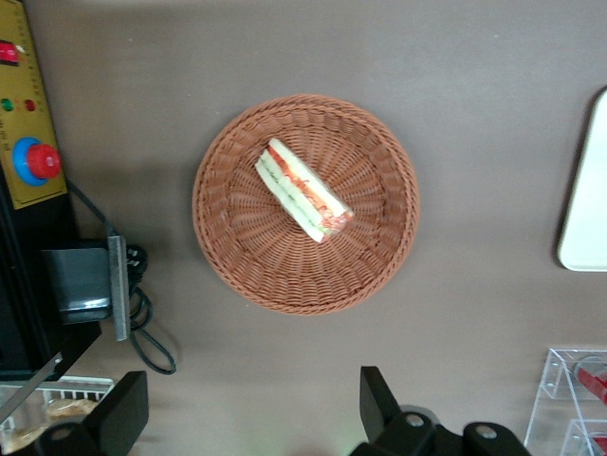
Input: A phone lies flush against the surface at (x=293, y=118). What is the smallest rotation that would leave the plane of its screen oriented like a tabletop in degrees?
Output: 59
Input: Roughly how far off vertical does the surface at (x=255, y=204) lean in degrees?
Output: 86
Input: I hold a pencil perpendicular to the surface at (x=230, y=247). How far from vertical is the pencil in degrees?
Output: 54
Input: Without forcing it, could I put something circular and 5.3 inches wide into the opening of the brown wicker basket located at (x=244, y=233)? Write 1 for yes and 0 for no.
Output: 1
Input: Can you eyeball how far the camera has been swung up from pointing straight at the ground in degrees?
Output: 17
